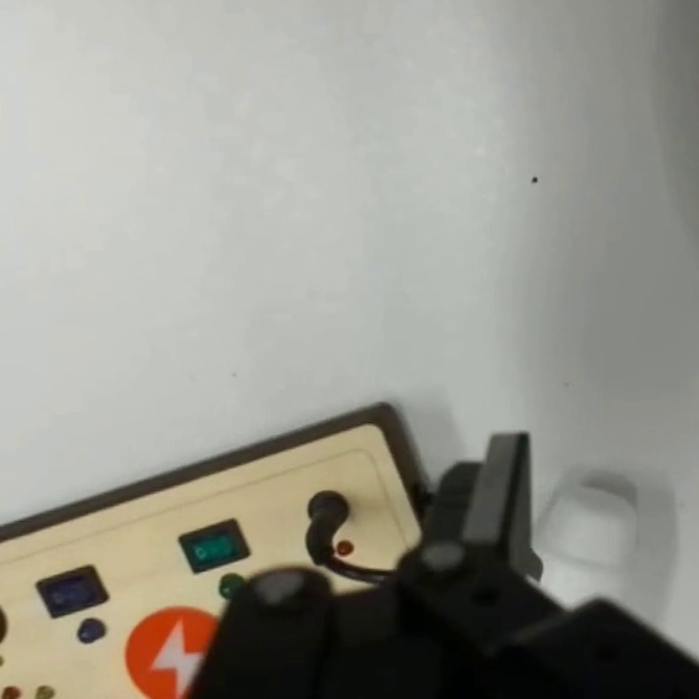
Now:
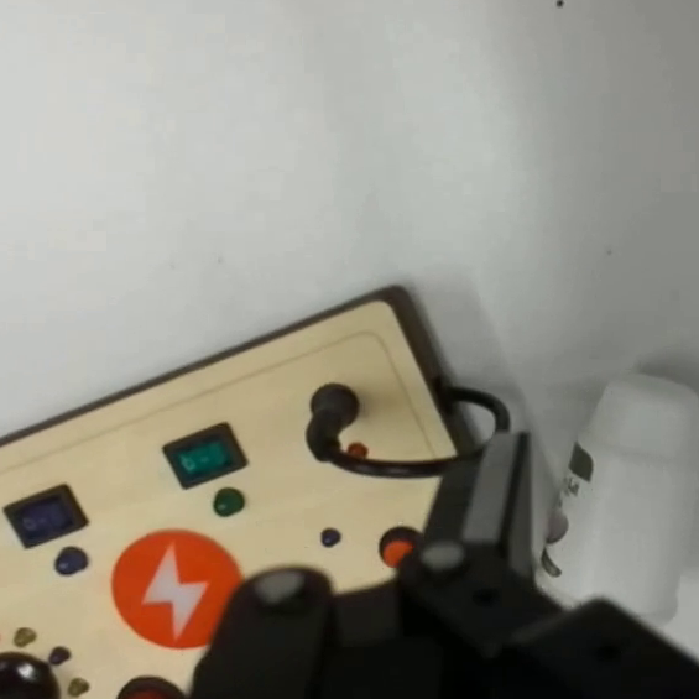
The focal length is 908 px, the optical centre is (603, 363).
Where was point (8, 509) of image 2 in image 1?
[39, 584]
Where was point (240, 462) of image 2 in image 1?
[244, 553]
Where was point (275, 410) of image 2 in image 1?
[277, 510]
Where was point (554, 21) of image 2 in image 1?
[531, 194]
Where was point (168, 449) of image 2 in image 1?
[183, 540]
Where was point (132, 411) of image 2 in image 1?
[154, 506]
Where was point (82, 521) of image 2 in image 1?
[103, 597]
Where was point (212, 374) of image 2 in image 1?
[225, 477]
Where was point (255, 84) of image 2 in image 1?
[275, 235]
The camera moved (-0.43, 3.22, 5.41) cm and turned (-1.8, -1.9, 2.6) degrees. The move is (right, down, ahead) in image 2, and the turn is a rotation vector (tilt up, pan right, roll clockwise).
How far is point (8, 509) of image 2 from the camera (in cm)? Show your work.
In image 1: (39, 584)
Lens distortion: small
Corrected for the turn = (39, 584) rotated by (1.8, 1.9, -2.6) degrees = (93, 574)
Shift in x = 93 − 8 = 85 px
Pixels from centre = 93 − 603 = -510 px
Depth = (focal length × move right − pixels from centre × move ahead) / shift = (908 × (-0.43) − (-510) × 5.41) / 85 = (-390.44 − (-2759.1)) / 85 = 2368.66 / 85 = 27.9 cm
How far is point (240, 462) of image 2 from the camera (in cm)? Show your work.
In image 1: (244, 553)
Lens distortion: small
Corrected for the turn = (244, 553) rotated by (1.8, 1.9, -2.6) degrees = (289, 536)
Shift in y = 536 − 462 = 74 px
Pixels from centre = 536 − 363 = 173 px
Depth = (focal length × move down − pixels from centre × move ahead) / shift = (908 × 3.22 − 173 × 5.41) / 74 = (2923.76 − 935.93) / 74 = 1987.83 / 74 = 26.9 cm
